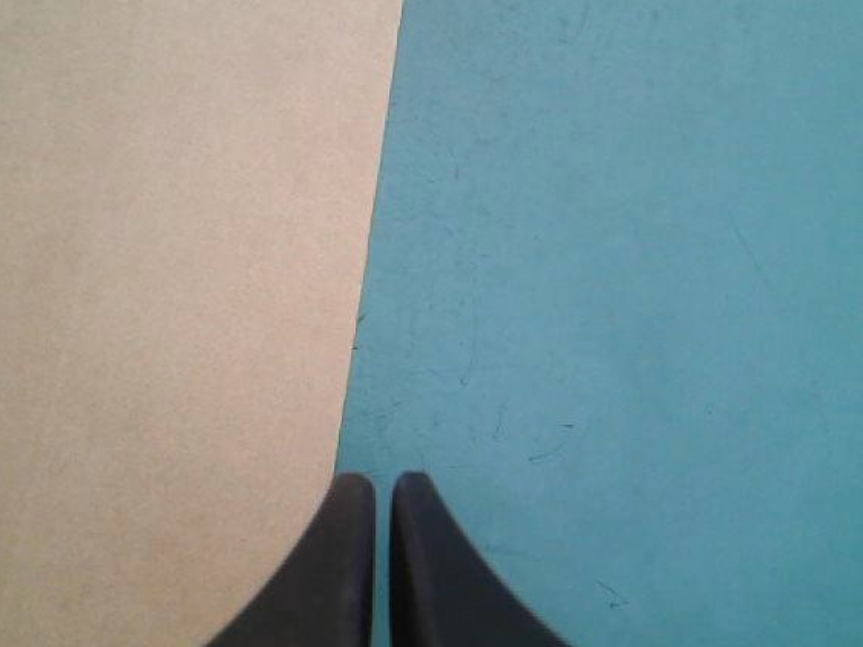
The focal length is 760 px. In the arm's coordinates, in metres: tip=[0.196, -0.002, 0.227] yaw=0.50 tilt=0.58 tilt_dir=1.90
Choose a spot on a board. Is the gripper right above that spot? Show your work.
Board: pixel (114, 304)
Where the gripper would land: (326, 506)
Error right in the picture ≈ -0.079 m
Error up in the picture ≈ 0.070 m
Picture right, in the arm's axes = (cos(yaw), sin(yaw)) = (cos(0.50), sin(0.50)) = (0.878, 0.479)
Picture up, in the arm's axes = (-sin(yaw), cos(yaw)) = (-0.479, 0.878)
Move = error right × picture right + error up × picture up = -0.079 × (0.878, 0.479) + 0.070 × (-0.479, 0.878) = (-0.103, 0.024) m
New position = tip + move = (0.196, -0.002) + (-0.103, 0.024) = (0.093, 0.022) m
Length of the move = √((-0.103)² + 0.024²) = 0.106 m
Lined up (within 0.02 m)? 0.106 ≥ 0.02, so no
